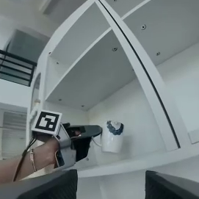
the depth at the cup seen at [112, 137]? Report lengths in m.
I'd estimate 0.323 m.
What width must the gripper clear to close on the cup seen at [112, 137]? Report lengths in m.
Just about 0.067 m.
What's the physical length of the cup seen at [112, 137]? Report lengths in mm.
I make the cup seen at [112, 137] about 95 mm.
